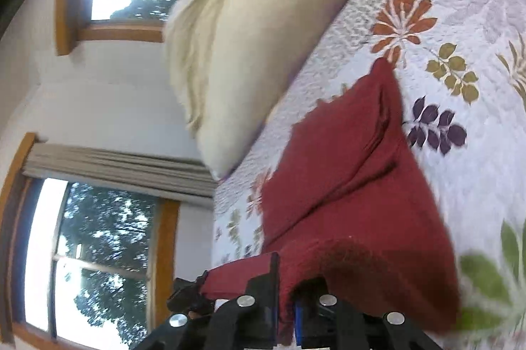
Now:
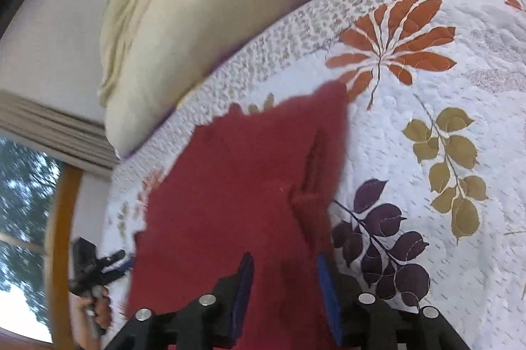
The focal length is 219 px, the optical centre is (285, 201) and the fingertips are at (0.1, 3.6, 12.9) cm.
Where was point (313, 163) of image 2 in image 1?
[385, 106]
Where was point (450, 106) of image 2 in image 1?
[443, 44]
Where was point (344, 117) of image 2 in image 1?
[393, 77]
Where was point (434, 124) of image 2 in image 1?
[439, 58]
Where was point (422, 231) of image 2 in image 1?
[450, 108]
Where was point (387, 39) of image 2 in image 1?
[399, 21]
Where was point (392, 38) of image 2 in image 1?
[401, 20]
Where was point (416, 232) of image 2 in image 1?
[447, 109]
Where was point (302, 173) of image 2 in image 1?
[380, 113]
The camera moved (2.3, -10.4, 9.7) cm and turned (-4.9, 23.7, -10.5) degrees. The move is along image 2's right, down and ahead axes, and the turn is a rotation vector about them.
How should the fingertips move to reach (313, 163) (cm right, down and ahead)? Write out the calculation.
In image 1: (385, 106)
Lens distortion: too large to triangulate
Depth ≈ 18.0 cm
Right of the camera = (x - centre x) * depth / focal length = (313 - 285) * 18.0 / 219 = 2.3 cm
Down from the camera = (y - centre y) * depth / focal length = (163 - 201) * 18.0 / 219 = -3.1 cm
From the fingertips = (right, down, depth) - fingertips = (2.3, -3.1, 18.0) - (0.1, 3.6, 12.9) = (2.2, -6.7, 5.1) cm
Between the fingers? no
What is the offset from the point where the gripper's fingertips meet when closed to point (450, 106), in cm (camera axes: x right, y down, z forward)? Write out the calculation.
In image 1: (443, 44)
Lens distortion: too large to triangulate
Depth ≈ 11.7 cm
Right of the camera ≈ 12.4 cm
Down from the camera ≈ -7.1 cm
From the fingertips = (right, down, depth) - fingertips = (12.4, -7.1, 11.7) - (0.1, 3.6, 12.9) = (12.3, -10.7, -1.2) cm
Between the fingers? no
